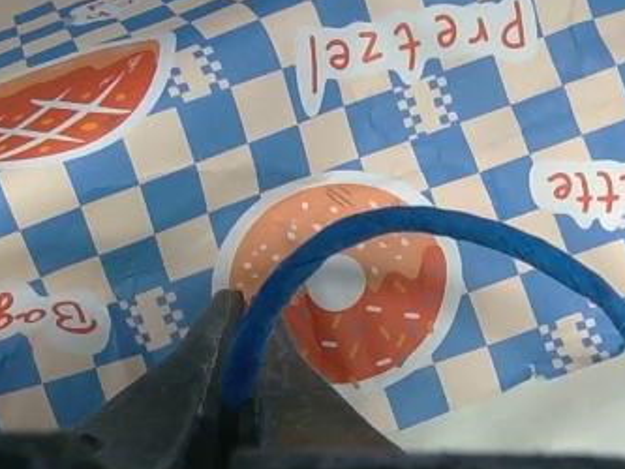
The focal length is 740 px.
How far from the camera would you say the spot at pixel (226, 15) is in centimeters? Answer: Approx. 16.7 cm.
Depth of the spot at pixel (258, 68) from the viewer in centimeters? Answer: Approx. 15.7 cm.
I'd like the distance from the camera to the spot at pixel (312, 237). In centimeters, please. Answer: Approx. 14.2 cm.
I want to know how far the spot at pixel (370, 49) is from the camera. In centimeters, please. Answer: Approx. 16.0 cm.
